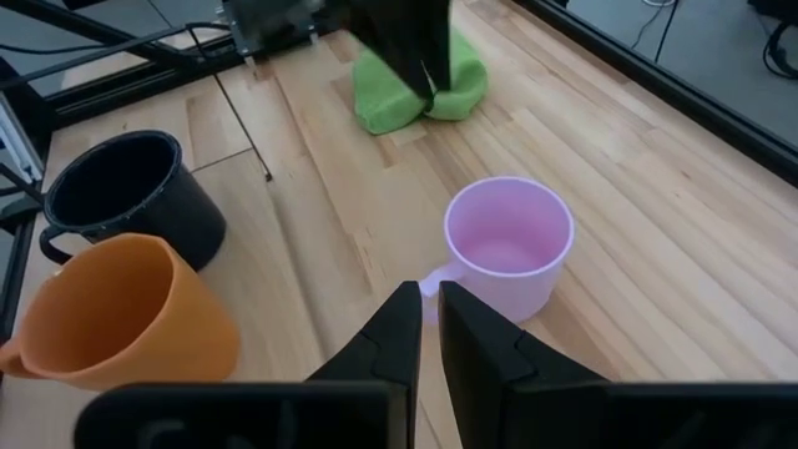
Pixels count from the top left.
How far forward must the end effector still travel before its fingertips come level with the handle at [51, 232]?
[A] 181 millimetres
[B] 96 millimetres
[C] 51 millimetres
[A]
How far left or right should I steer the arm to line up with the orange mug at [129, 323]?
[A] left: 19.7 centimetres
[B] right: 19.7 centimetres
[A]
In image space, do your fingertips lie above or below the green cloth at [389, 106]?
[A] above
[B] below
[B]
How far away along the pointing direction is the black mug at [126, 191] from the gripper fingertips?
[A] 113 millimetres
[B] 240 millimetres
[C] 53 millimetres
[B]
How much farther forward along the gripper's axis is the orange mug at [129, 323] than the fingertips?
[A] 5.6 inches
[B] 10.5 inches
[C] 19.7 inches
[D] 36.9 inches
[A]
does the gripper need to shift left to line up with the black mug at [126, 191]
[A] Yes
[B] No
[A]
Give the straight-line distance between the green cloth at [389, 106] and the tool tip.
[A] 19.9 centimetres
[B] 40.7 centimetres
[B]
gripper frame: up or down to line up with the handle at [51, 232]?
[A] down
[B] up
[A]
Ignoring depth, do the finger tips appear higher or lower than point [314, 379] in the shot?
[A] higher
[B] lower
[A]
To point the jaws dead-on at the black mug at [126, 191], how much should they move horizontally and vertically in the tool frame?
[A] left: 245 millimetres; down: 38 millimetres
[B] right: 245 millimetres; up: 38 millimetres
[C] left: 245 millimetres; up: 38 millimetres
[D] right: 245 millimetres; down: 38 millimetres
[A]
